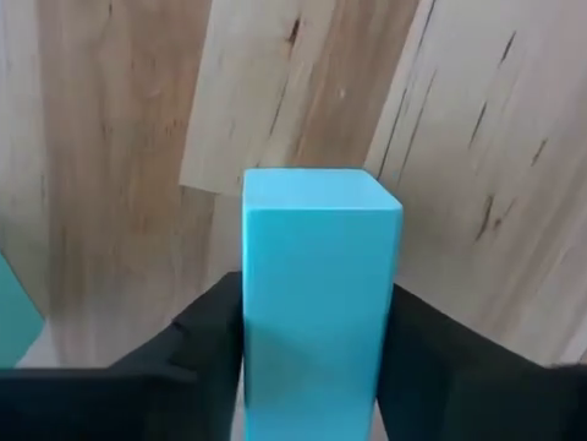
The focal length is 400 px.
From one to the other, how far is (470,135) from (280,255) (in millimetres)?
60

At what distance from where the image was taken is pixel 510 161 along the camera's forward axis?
105 millimetres

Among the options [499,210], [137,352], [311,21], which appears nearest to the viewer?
[137,352]

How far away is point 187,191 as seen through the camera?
3.90 inches

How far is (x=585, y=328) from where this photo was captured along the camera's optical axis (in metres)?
0.127

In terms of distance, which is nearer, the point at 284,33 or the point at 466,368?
the point at 466,368

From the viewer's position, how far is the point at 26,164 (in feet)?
0.303

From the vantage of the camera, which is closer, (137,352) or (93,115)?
(137,352)

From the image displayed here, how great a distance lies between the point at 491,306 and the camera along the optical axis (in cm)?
12.1

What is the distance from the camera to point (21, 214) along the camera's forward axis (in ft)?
0.317

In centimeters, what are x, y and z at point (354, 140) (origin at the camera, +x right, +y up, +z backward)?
(1.5, 2.0, -9.9)

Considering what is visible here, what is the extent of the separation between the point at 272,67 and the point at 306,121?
0.048 ft

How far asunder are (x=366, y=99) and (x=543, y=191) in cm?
5.5

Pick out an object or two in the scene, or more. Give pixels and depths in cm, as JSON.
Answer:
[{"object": "teal block", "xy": [321, 294], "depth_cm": 8.0}]

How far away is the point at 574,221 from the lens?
113 mm

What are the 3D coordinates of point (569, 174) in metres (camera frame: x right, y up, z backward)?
(0.072, 0.012, -0.108)

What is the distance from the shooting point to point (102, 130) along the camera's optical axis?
0.092 metres

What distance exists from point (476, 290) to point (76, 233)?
4.44 inches
